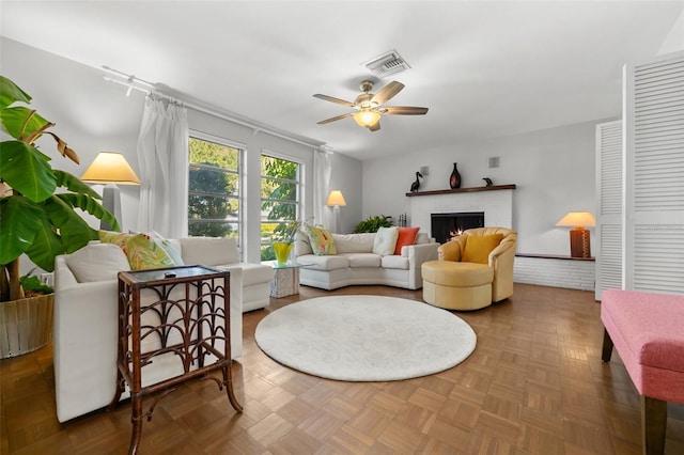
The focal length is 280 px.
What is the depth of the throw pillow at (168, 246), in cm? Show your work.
Endpoints: (154, 231), (183, 265)
True size ≈ 33.7 cm
Size in pixels = √((183 − 154)² + (265 − 231)²) = 45 px
Distance = focal length × true size / size in pixels = 280 × 33.7 / 45 = 209.7 cm
